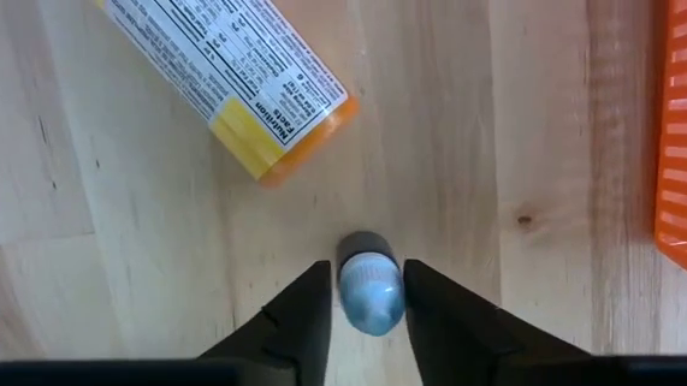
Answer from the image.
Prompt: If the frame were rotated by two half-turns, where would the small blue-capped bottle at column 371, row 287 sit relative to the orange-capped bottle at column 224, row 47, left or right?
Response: Right.

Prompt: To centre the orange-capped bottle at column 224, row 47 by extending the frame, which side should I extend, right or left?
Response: Left.

